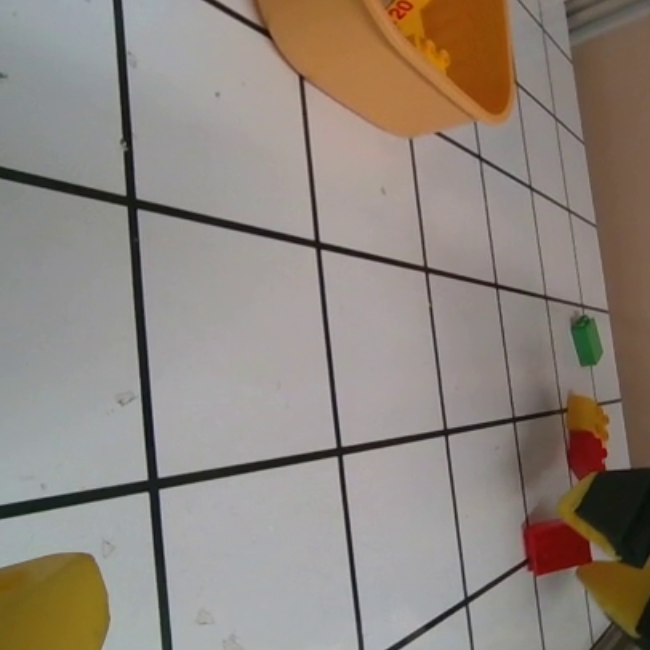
remaining stroke from fingertips to the orange tub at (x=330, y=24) (cm): 24.3
end effector line-up move for the orange tub (cm; positive means right and down): -3.6, -8.0
